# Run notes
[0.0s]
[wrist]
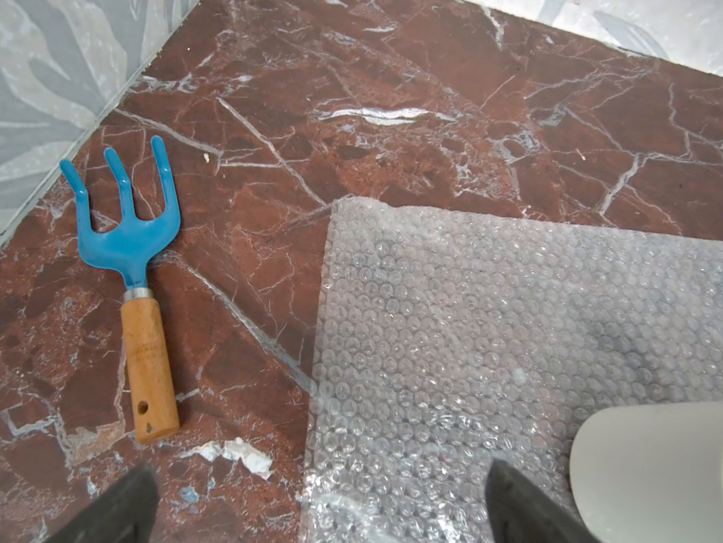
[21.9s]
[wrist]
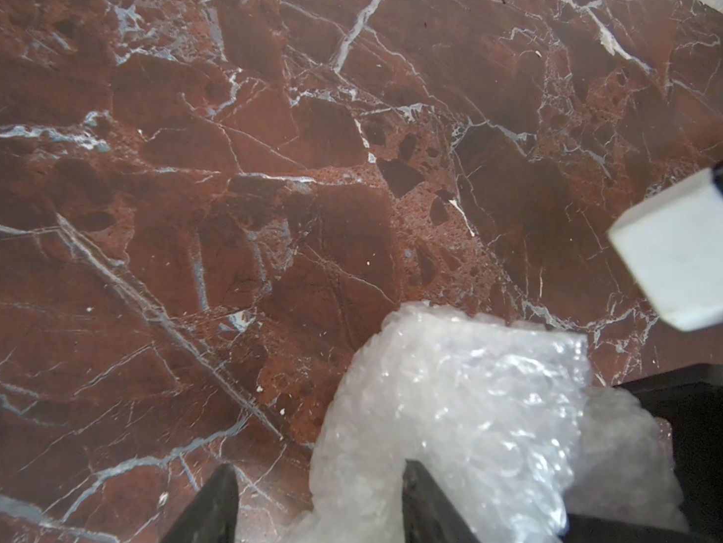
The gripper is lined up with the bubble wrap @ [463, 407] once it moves 1.7 in right and 0.5 in up.
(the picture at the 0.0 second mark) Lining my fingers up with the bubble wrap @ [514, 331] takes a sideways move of 5.4 in right.
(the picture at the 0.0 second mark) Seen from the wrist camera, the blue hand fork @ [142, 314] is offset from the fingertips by 4.3 in left.
